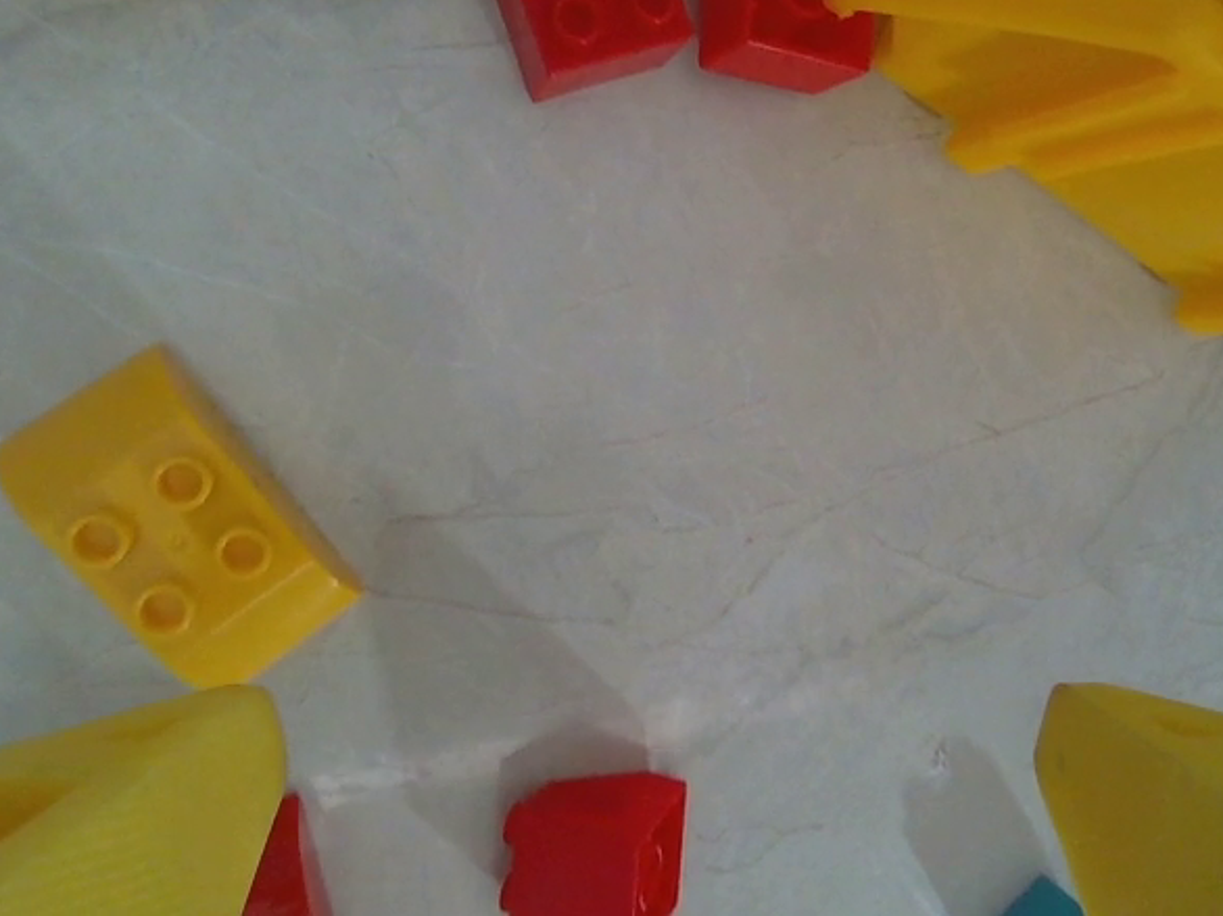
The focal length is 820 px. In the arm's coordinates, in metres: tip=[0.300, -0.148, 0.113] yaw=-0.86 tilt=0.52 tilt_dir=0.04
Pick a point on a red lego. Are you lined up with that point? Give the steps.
Red lego: pixel (771, 30)
Spot straight below the gripper: (512, 555)
Gap right in the image ≈ 0.049 m
Gap up in the image ≈ 0.111 m
Image right, in the arm's axes = (cos(yaw), sin(yaw)) = (cos(-0.86), sin(-0.86)) = (0.652, -0.758)
Image up, in the arm's axes = (-sin(yaw), cos(yaw)) = (0.758, 0.652)
Move = gap right × image right + gap up × image up = 0.049 × (0.652, -0.758) + 0.111 × (0.758, 0.652) = (0.116, 0.035) m
Goal = tip + move = (0.300, -0.148) + (0.116, 0.035) = (0.416, -0.113) m
Distance to move = √(0.116² + 0.035²) = 0.121 m
Lined up (within 0.02 m)? 0.121 ≥ 0.02, so no
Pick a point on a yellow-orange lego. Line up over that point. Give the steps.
Yellow-orange lego: pixel (134, 478)
Spot straight below the gripper: (512, 555)
Gap right in the image ≈ -0.068 m
Gap up in the image ≈ 0.023 m
Image right, in the arm's axes = (cos(yaw), sin(yaw)) = (cos(-0.86), sin(-0.86)) = (0.652, -0.758)
Image up, in the arm's axes = (-sin(yaw), cos(yaw)) = (0.758, 0.652)
Move = gap right × image right + gap up × image up = -0.068 × (0.652, -0.758) + 0.023 × (0.758, 0.652) = (-0.027, 0.067) m
Goal = tip + move = (0.300, -0.148) + (-0.027, 0.067) = (0.273, -0.081) m
Distance to move = √((-0.027)² + 0.067²) = 0.072 m
Lined up to begin with (within 0.02 m)? 0.072 ≥ 0.02, so no
